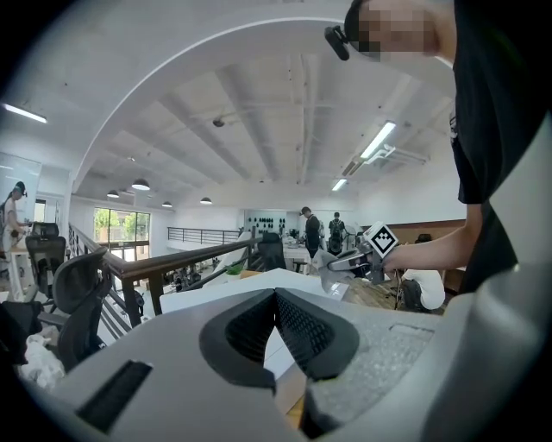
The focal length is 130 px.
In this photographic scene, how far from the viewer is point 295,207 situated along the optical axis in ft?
18.077

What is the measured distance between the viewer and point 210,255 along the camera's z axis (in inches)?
37.50

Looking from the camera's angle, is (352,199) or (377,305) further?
(352,199)

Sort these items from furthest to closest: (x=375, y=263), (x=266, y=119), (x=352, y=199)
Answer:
(x=352, y=199) → (x=266, y=119) → (x=375, y=263)

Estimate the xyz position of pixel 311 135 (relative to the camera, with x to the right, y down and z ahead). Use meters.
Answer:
(0.860, -2.052, 2.748)

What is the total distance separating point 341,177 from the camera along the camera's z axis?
392.5cm

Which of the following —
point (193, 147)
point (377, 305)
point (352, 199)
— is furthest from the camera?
point (352, 199)

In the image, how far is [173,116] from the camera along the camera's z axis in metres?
2.157

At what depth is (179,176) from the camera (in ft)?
17.033

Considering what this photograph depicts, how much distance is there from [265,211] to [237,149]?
8.719 feet

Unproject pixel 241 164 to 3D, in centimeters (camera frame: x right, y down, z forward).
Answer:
(-136.4, -231.4, 495.1)

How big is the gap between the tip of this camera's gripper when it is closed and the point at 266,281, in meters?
0.350

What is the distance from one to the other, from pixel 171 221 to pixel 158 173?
2501mm

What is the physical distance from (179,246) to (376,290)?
776.1 cm

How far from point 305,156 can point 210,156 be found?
3.271 metres

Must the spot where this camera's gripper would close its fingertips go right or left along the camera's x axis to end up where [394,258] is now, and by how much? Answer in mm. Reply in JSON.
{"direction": "right", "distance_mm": 308}

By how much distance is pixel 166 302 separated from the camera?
21.8 cm

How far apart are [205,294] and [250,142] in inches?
163.29

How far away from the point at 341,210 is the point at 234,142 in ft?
16.066

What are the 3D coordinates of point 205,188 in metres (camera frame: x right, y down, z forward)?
(-3.445, -1.632, 5.904)

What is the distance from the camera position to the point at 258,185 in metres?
5.763

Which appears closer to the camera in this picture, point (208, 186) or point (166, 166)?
point (166, 166)

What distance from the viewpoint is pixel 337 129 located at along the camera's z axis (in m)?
2.550

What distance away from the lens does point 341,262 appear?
0.334 metres

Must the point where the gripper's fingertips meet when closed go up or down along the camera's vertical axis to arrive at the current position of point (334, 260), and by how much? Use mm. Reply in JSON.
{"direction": "down", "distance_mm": 59}

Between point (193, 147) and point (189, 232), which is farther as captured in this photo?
point (189, 232)

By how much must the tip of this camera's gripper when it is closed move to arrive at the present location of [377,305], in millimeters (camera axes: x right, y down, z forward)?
(1637, 1301, 1482)
